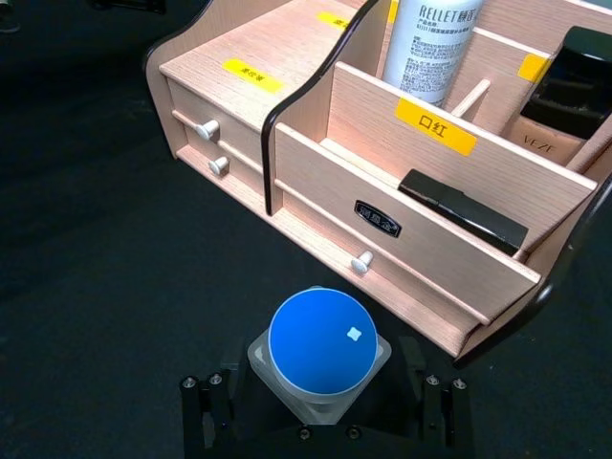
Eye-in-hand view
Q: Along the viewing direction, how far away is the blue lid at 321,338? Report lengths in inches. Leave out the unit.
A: 7.3
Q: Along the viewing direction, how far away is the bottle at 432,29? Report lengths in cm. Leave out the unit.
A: 19.7
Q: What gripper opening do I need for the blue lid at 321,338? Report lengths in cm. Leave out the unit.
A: 5.2
